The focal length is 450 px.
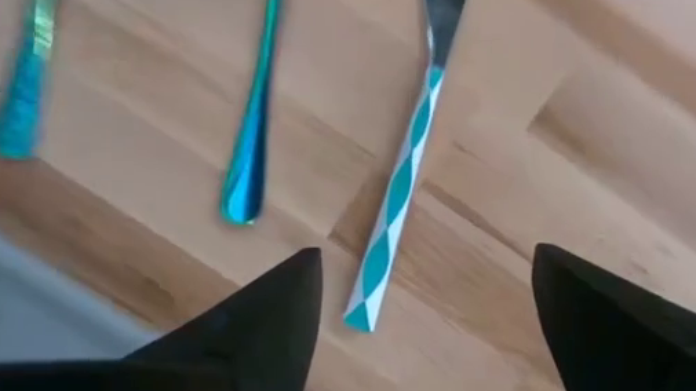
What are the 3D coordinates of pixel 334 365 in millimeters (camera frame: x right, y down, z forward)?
(-6, 84, 222)

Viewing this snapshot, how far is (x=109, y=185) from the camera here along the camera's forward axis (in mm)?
217

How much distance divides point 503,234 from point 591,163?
0.049 metres

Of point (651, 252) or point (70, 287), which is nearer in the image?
point (651, 252)

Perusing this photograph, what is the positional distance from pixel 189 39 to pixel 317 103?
0.202ft

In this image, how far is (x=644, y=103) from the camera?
176mm

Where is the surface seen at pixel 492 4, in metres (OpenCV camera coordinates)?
(0.059, -0.078, 0.176)

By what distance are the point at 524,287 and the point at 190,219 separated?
15.8 cm

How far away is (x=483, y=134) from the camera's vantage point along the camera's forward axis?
18.8cm

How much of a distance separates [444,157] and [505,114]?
1.24 inches

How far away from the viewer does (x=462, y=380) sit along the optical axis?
215 mm

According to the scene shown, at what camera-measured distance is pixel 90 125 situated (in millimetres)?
211

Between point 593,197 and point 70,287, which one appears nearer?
point 593,197

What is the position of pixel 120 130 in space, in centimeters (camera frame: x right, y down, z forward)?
(-10.2, -3.0, 21.0)

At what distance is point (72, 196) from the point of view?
220mm

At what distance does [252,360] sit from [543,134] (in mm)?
163

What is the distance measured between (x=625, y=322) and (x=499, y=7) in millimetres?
148

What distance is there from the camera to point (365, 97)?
0.629 feet

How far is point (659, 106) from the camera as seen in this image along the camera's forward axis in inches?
6.90

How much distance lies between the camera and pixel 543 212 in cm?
19.2
